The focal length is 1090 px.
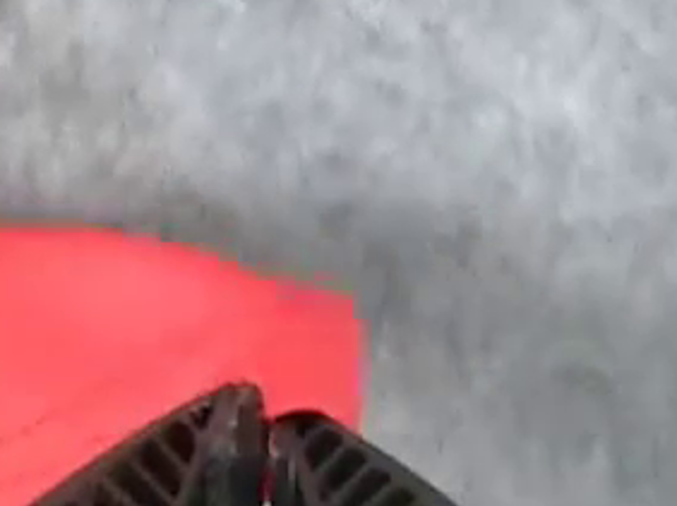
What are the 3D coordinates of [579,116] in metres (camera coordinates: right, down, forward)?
(0.046, -0.026, 0.209)

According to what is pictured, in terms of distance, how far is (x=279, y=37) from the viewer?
20.2 cm

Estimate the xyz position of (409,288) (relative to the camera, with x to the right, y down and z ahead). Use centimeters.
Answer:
(1.3, 0.7, 20.6)

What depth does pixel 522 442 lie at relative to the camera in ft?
0.688

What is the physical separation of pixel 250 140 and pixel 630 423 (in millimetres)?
91

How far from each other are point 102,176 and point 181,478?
0.094 meters

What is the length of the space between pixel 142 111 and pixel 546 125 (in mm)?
76

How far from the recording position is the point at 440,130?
0.675 feet

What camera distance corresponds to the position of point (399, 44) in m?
0.204

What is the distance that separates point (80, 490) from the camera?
0.355 feet

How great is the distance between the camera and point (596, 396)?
21.1 centimetres

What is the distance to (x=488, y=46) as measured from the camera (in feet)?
0.677

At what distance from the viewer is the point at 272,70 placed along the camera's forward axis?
202 millimetres

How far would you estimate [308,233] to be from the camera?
0.203 metres

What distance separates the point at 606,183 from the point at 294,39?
6.6 centimetres

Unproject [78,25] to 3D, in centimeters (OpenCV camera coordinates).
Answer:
(-4.8, -4.2, 19.7)

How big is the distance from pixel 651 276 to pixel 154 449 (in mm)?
124

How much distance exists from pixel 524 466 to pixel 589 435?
14 millimetres
